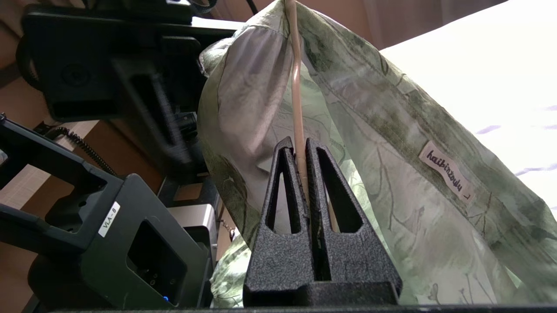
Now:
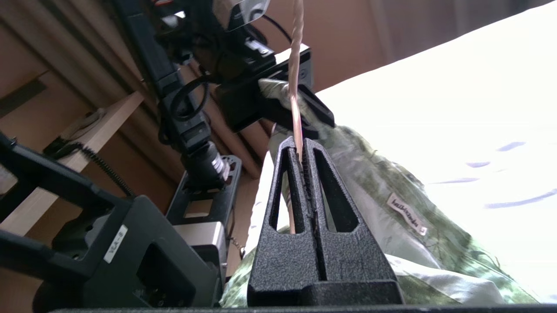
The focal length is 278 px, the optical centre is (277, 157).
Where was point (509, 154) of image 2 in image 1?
[486, 136]
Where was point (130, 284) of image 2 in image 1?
[124, 258]
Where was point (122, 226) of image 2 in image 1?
[115, 203]
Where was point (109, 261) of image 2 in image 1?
[103, 235]
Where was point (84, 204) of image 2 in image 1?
[75, 182]
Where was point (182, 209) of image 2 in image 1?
[173, 192]
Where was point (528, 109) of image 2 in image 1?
[505, 95]
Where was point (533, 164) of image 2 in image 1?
[507, 145]
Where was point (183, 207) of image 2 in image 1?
[173, 190]
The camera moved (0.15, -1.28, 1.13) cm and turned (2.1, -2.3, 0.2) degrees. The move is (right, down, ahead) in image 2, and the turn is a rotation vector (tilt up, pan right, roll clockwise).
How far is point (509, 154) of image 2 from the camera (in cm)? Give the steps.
Match in image 1: (486, 136)
Lens distortion: small
Without the rotation = (486, 136) rotated by (-2.1, 2.3, -0.2) degrees = (503, 145)
Disparity in y = 145 − 154 = -9 px, too small to triangulate
Estimated depth ≈ 41.3 cm
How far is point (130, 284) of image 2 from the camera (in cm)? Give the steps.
Match in image 1: (124, 258)
Lens distortion: small
Without the rotation = (124, 258) rotated by (-2.1, 2.3, -0.2) degrees = (137, 268)
Disparity in y = 268 − 284 = -16 px
Pixels from centre = 268 − 157 = 111 px
Depth = (focal length × move down − pixels from centre × move ahead) / disparity = (278 × (-1.28) − 111 × 1.13) / (-16) = (-355.84 − 125.43) / (-16) = -481.27 / (-16) = 30.1 cm
